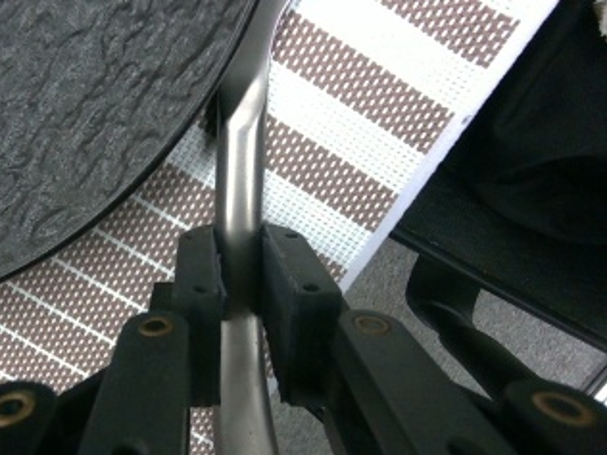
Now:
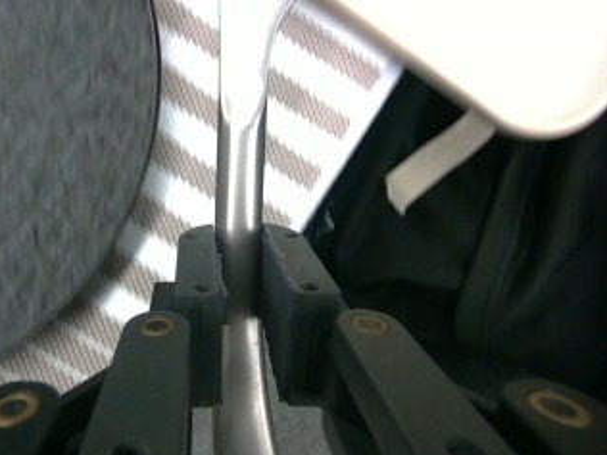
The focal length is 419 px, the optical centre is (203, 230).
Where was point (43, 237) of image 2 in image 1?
[115, 55]
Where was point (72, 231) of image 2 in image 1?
[161, 40]
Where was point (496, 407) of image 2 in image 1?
on the gripper
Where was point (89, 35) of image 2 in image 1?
out of view
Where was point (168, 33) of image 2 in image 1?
out of view
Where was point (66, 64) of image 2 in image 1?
out of view
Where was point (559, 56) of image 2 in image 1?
out of view
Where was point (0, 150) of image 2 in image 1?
out of view
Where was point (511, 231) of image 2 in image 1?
out of view
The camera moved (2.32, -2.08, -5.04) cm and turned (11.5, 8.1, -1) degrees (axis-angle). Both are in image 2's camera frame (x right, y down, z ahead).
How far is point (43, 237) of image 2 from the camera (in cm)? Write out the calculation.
Match in image 1: (115, 55)
Lens distortion: small
With the camera's turn undone = (115, 55) rotated by (-11.5, -8.1, 1) degrees = (61, 141)
Disparity in y = 141 - 237 = -96 px
Pixels from centre = 141 - 230 = -89 px
Depth = (focal length * move down - pixels from centre * move ahead) / disparity = (419 * (-2.08) - (-89) * (-5.04)) / (-96) = (-871.52 - 448.56) / (-96) = -1320.08 / (-96) = 13.8 cm
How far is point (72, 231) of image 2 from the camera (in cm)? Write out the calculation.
Match in image 1: (161, 40)
Lens distortion: small
With the camera's turn undone = (161, 40) rotated by (-11.5, -8.1, 1) degrees = (107, 130)
Disparity in y = 130 - 231 = -101 px
Pixels from centre = 130 - 230 = -100 px
Depth = (focal length * move down - pixels from centre * move ahead) / disparity = (419 * (-2.08) - (-100) * (-5.04)) / (-101) = (-871.52 - 504) / (-101) = -1375.52 / (-101) = 13.6 cm
